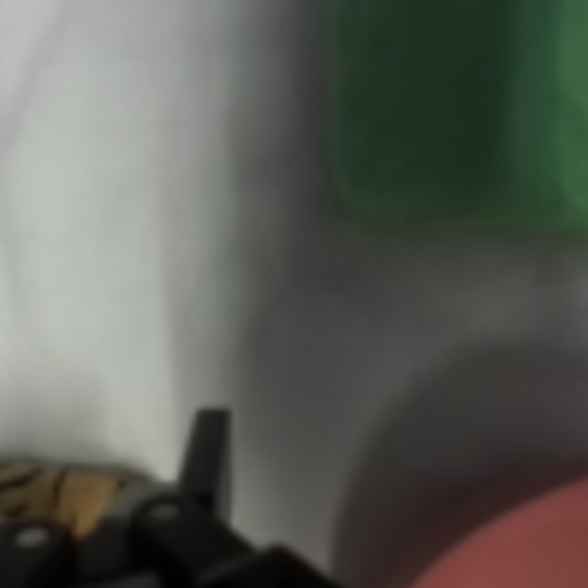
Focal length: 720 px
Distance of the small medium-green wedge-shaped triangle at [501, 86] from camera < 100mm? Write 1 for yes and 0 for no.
0
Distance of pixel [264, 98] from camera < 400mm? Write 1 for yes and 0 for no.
1
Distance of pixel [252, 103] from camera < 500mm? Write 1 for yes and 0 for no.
1
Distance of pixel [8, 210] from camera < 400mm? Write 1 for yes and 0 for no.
1
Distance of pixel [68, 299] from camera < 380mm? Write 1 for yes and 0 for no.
1
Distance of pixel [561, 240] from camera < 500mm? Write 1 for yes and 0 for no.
1
